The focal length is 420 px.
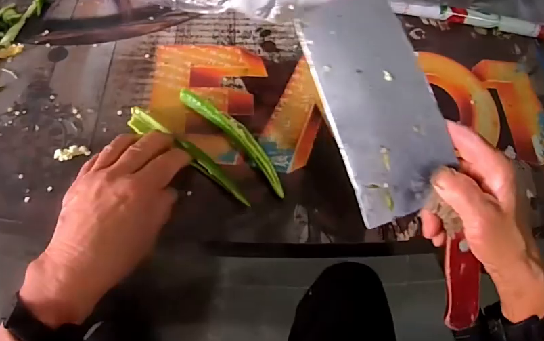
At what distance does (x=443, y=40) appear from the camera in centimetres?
45.1

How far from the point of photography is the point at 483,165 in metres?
0.29

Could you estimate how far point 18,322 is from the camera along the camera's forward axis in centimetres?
22.6

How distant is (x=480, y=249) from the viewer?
0.905 feet

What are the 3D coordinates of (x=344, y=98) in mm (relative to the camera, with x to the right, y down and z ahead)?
(59, -55, 324)

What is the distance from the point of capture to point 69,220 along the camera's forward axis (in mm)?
270

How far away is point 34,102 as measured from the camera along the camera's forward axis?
0.36m

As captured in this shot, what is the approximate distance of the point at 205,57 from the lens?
40.6 centimetres

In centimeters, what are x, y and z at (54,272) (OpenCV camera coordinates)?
(-13.9, 7.2, 24.4)

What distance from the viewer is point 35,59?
1.267 ft

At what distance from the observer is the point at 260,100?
0.39 meters

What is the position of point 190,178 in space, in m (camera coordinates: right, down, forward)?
(-0.069, 0.007, 0.352)
